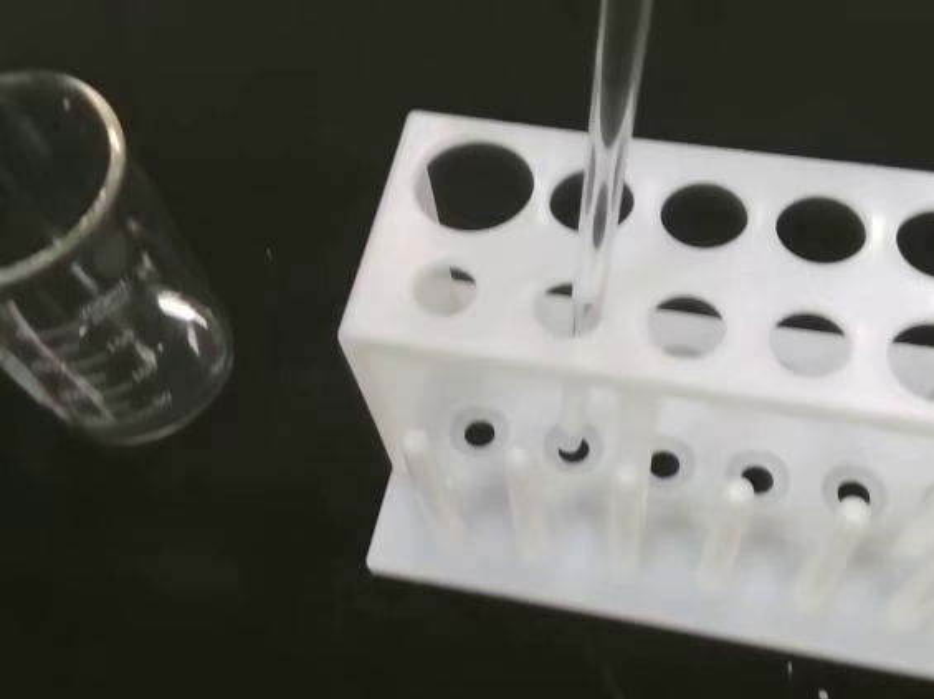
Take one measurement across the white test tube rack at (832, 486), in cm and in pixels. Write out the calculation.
Real span ≈ 13.3 cm
Edges: (684, 630), (741, 152)
Span in pixels = √((741 - 684)² + (630 - 152)²) = 481 px
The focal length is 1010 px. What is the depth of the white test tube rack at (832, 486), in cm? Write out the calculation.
Distance from the camera = focal length · real span / span in pixels = 1010 · 13.3 / 481 = 27.9 cm
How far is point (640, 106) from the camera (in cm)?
38.4
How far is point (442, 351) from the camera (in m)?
0.236
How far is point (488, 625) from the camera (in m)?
0.296
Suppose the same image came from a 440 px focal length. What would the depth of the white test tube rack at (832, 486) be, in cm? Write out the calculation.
Distance from the camera = focal length · real span / span in pixels = 440 · 13.3 / 481 = 12.2 cm
